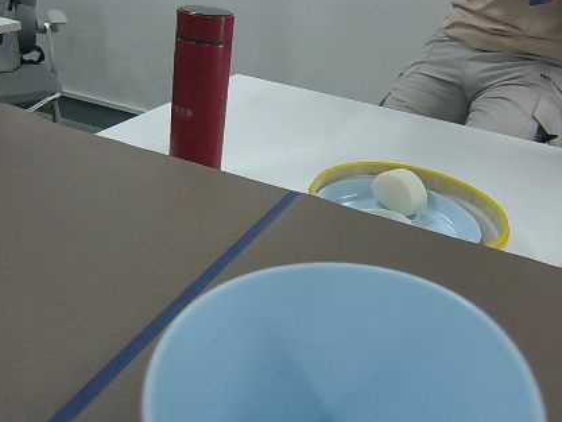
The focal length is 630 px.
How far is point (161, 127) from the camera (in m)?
0.978
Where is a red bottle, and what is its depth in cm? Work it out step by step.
Location: (205, 28)
Edge pixels: (172, 84), (226, 87)
Span in the image = sqrt((226 - 172)^2 + (87 - 84)^2) = 54 px
Real span: about 6.0 cm
Distance from the camera = focal length * real span / span in the image = 630 * 6.0 / 54 = 70.0 cm
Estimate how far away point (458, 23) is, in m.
1.419
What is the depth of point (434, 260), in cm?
49.8
